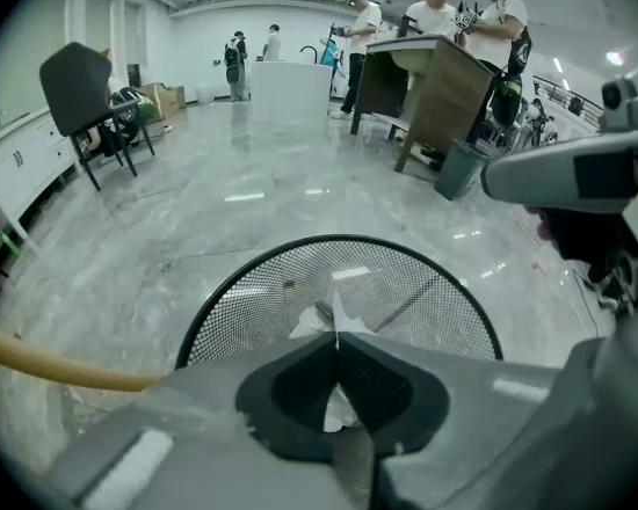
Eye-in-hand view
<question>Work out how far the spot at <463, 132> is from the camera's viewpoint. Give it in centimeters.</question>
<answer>69.4 centimeters</answer>
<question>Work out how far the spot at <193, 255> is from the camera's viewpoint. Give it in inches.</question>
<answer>17.3 inches</answer>
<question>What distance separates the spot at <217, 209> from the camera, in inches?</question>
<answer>22.3 inches</answer>
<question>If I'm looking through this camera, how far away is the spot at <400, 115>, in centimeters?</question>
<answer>118.0 centimeters</answer>
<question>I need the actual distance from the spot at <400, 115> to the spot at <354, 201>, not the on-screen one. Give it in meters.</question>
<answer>1.282 meters</answer>
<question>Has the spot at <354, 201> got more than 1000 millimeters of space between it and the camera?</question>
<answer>no</answer>
